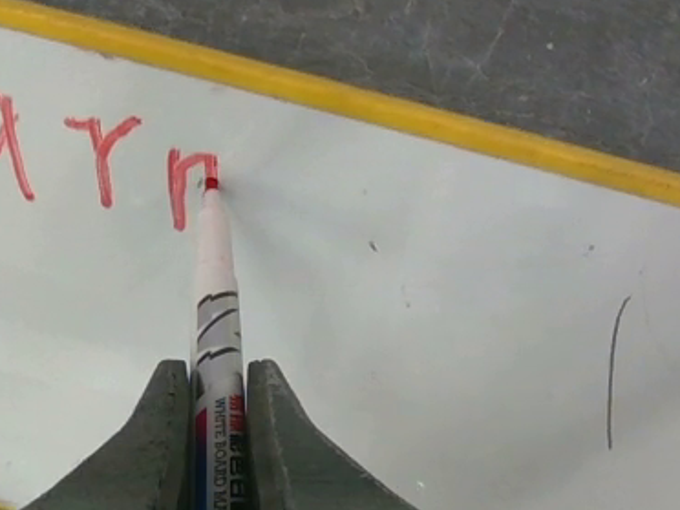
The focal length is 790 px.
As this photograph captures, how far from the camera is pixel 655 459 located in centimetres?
23.3

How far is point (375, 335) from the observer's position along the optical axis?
0.214 meters

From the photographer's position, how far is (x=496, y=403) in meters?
0.225

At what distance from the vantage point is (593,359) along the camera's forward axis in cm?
21.1

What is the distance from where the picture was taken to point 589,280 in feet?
0.645

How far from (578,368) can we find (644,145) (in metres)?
0.188

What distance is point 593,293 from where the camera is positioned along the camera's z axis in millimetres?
199

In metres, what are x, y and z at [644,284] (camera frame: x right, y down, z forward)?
(0.070, 0.007, 0.196)

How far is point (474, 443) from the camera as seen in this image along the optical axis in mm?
236

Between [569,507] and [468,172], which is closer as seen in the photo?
[468,172]

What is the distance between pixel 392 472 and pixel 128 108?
0.460ft

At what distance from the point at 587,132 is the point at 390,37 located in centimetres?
9.7

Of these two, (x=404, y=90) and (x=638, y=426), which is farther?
(x=404, y=90)

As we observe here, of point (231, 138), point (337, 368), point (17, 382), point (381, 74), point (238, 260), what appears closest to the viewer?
point (231, 138)

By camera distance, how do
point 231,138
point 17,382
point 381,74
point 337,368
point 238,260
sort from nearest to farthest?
point 231,138 → point 238,260 → point 337,368 → point 17,382 → point 381,74

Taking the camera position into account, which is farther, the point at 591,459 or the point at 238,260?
the point at 591,459

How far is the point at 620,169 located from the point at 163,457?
0.126 m

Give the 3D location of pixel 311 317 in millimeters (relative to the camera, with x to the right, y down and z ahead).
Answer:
(-8, 17, 212)

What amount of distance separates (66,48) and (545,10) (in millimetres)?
263

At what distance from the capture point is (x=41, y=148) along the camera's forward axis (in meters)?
0.186

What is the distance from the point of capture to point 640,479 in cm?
23.9

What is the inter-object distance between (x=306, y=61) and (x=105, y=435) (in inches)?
7.43

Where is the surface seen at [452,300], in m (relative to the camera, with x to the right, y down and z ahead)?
(0.027, 0.012, 0.204)
